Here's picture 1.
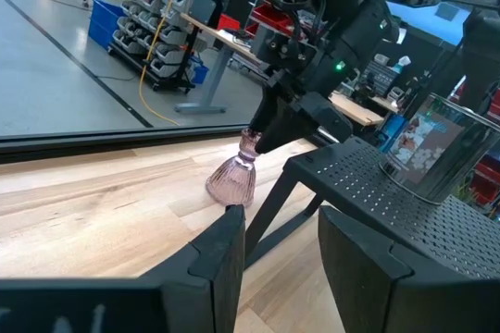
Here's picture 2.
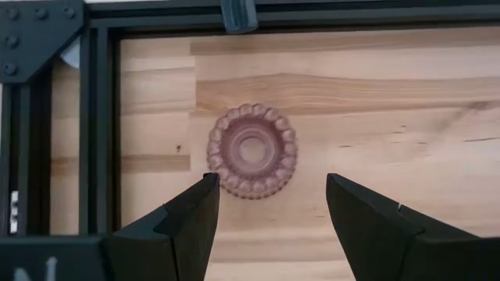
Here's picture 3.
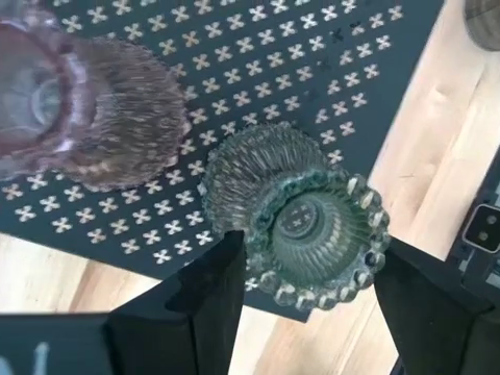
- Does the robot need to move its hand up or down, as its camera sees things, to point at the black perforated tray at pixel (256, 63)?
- up
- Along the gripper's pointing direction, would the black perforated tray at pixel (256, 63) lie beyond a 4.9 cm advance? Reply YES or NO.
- YES
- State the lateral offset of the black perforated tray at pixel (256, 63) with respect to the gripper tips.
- left: 2.2 cm
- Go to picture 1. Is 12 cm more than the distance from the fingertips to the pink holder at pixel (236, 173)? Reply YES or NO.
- NO
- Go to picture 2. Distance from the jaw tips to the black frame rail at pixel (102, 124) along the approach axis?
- roughly 7.9 cm
